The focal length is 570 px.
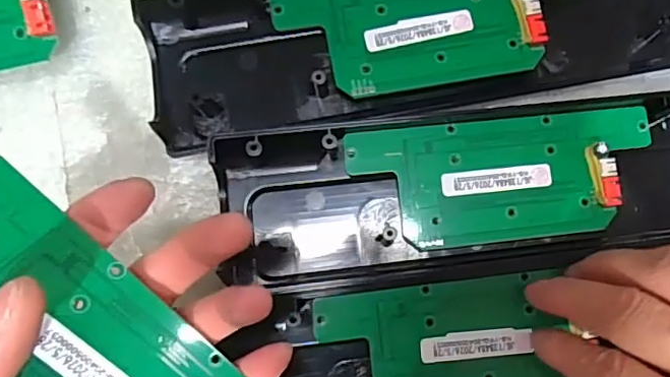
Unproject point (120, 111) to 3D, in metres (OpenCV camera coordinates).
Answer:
(-0.092, -0.034, 0.271)

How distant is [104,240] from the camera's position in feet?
0.636

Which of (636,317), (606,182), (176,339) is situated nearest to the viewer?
(636,317)

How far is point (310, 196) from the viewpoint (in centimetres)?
25.5

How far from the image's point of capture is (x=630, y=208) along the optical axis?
0.812 feet

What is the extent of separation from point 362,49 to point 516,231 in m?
0.106

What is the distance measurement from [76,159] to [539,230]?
0.673 feet

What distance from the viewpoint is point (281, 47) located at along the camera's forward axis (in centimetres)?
26.7

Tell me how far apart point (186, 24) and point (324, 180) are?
91 mm

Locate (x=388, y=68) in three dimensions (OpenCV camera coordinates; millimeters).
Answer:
(26, -53, 254)

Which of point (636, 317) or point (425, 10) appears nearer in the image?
point (636, 317)

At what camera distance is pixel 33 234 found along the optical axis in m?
0.182

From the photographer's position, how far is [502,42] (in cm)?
25.2

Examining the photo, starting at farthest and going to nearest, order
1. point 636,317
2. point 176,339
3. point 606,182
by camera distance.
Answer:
point 606,182, point 176,339, point 636,317

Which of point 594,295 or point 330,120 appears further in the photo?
point 330,120

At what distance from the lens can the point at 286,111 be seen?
0.861ft

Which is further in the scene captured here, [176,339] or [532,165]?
[532,165]

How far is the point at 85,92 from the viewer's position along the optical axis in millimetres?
272

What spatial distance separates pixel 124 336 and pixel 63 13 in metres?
0.163

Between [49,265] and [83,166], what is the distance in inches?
3.75

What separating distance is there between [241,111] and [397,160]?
0.073 metres

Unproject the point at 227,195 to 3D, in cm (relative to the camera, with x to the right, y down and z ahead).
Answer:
(-4.4, 0.3, 25.5)

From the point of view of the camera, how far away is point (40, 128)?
0.271 m
